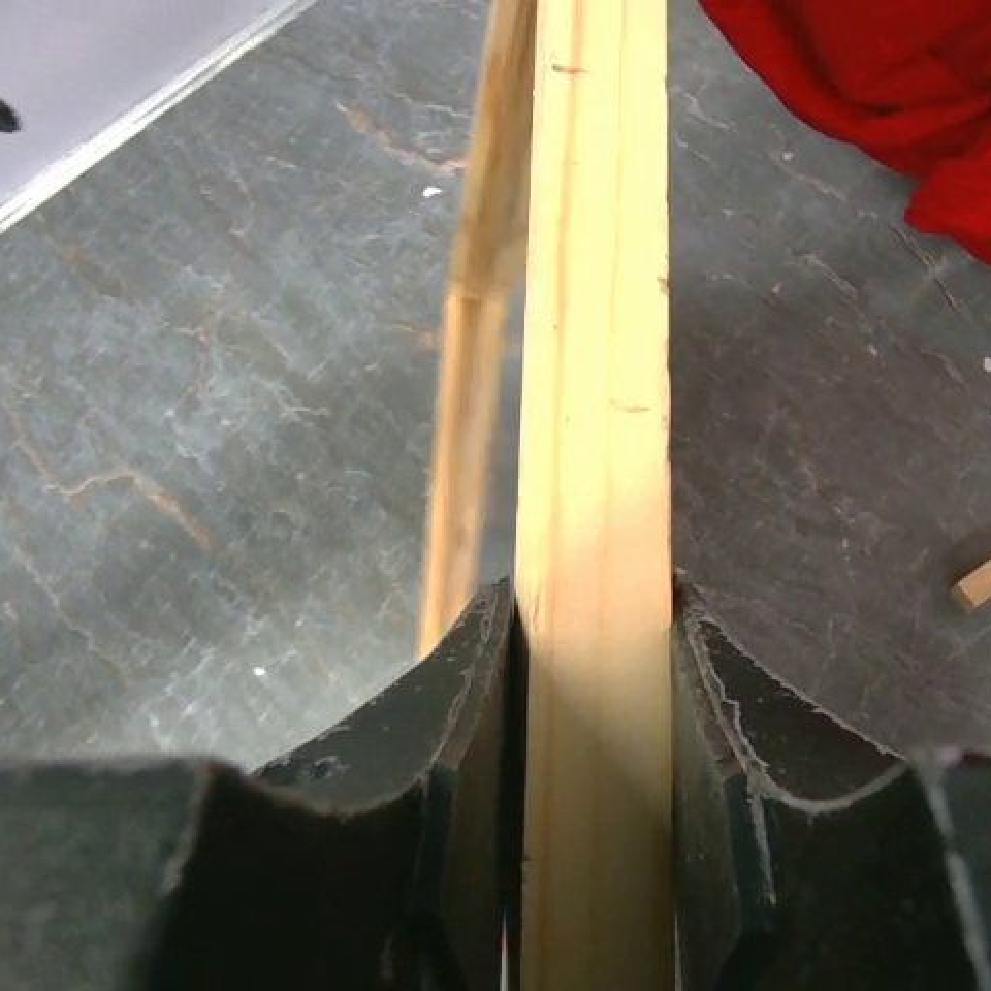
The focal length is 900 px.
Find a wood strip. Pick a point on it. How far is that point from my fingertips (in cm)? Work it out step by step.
Where the fingertips would meet: pixel (592, 599), depth ≈ 15.0 cm
Wood strip: pixel (591, 504), depth ≈ 12.5 cm
Forward = object depth - fingertip depth = 12.5 - 15.0 = -2.5 cm
Right of the fingertips ≈ 0.0 cm
Down from the fingertips ≈ -1.6 cm
Distance = √(forward² + right² + down²) = √((-2.5)² + 0.0² + (-1.6)²) = 3.0 cm
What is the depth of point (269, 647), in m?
0.468
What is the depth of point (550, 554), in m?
0.123
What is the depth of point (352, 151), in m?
0.544
